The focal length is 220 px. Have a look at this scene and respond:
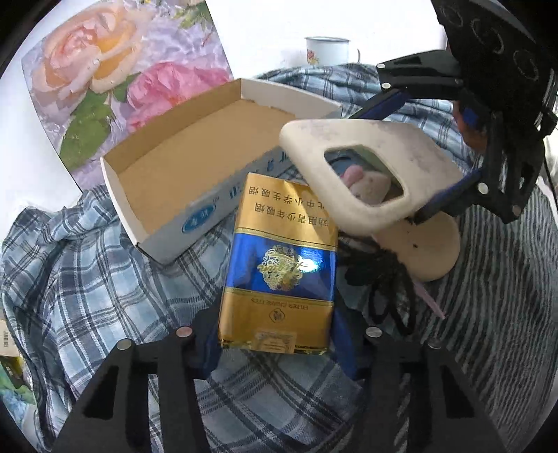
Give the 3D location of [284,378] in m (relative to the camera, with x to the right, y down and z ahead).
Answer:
(0.003, 0.084, 0.105)

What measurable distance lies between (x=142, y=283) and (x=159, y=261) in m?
0.033

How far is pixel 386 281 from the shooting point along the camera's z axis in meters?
0.131

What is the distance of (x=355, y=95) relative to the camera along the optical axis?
26.9cm

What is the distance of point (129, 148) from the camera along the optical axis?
0.210 meters

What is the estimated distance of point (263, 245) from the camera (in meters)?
0.096

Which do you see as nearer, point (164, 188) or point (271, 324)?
point (271, 324)

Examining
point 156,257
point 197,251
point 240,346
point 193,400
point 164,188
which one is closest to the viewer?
point 193,400

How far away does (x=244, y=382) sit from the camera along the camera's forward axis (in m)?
0.095

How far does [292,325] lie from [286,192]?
0.064 m

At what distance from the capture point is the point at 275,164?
17.9 centimetres

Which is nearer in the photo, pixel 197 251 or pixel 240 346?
pixel 240 346

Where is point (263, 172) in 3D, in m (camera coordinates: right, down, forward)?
(-0.013, -0.052, 0.173)

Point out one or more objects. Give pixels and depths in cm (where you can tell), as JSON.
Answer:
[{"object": "cardboard box", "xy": [195, 164], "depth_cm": 21.3}, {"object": "blue plaid cloth", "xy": [87, 279]}, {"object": "striped cloth", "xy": [499, 314]}, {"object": "gold-and-blue cigarette pack", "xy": [279, 265], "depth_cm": 9.6}, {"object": "lifted phone case", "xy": [366, 174], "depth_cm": 10.5}]

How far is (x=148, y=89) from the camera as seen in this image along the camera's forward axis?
0.669ft

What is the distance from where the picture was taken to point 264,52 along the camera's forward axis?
1.143 ft

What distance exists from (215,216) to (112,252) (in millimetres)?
120
